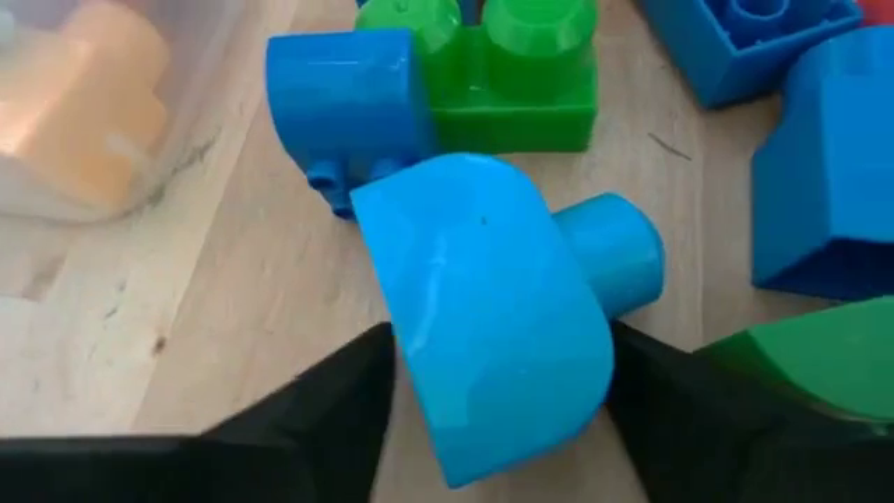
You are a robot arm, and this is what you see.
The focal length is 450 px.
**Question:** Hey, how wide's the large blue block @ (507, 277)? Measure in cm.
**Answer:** Approx. 5.8 centimetres.

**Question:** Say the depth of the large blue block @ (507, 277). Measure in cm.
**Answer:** Approx. 8.9 centimetres.

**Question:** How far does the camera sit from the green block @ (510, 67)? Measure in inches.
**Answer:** Approx. 4.4 inches.

